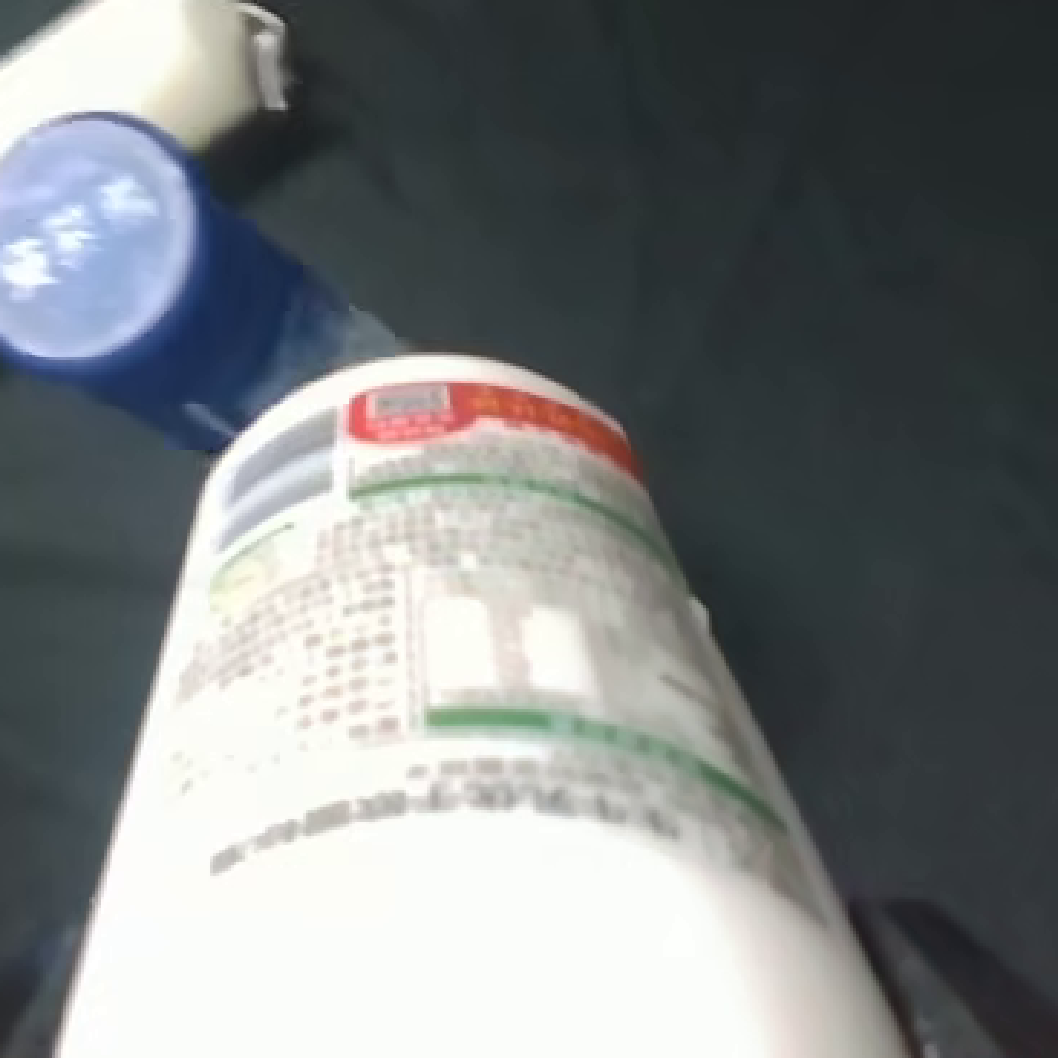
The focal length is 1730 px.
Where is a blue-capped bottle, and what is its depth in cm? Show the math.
Position in the image: (116, 281)
Endpoints: (85, 387), (237, 214)
Size in the image = sqrt((237 - 85)^2 + (387 - 214)^2) = 230 px
Real size ≈ 4.4 cm
Distance from the camera = focal length * real size / size in the image = 1730 * 4.4 / 230 = 33.1 cm
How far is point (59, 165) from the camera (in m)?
0.31
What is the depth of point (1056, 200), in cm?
44.5
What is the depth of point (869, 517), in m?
0.44
